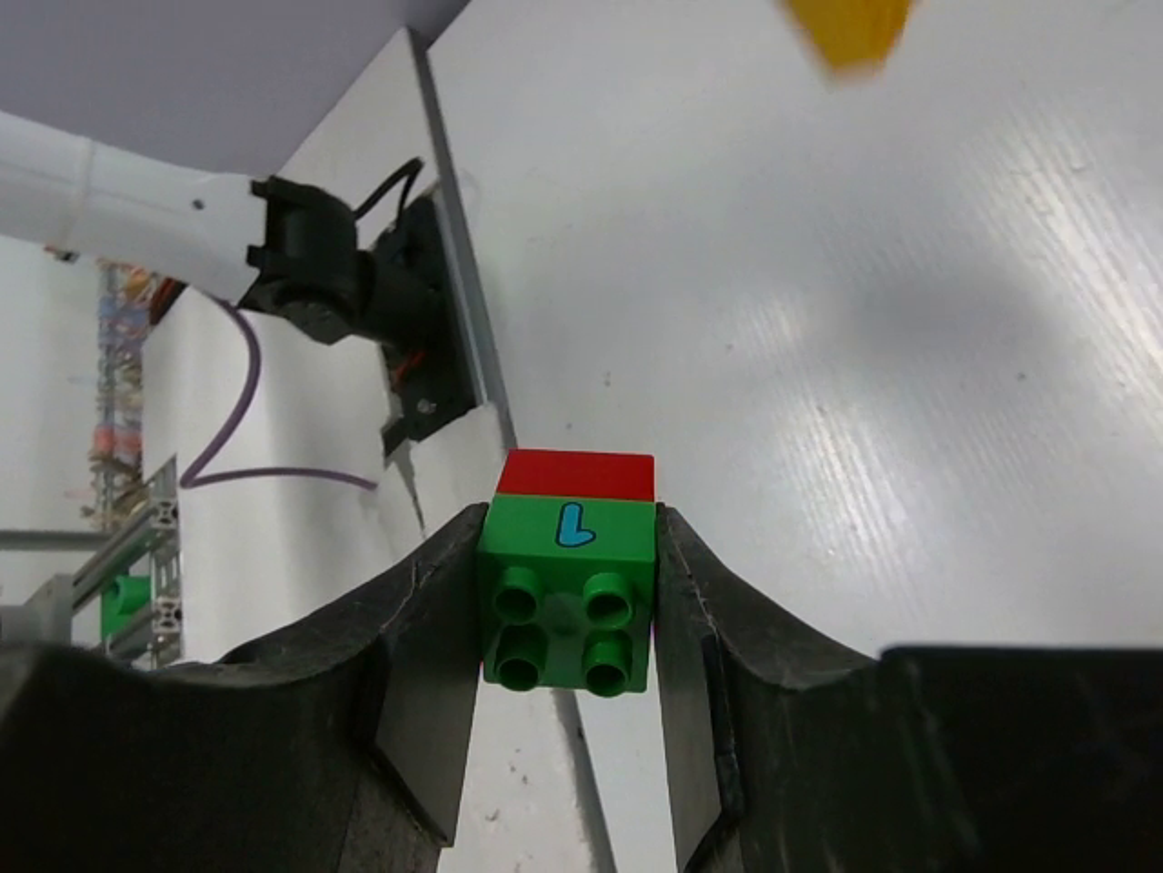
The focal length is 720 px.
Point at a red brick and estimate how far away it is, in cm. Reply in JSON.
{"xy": [576, 473], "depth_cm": 14.3}
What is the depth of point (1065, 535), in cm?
28.0
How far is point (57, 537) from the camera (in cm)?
174.0
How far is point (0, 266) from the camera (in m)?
2.170
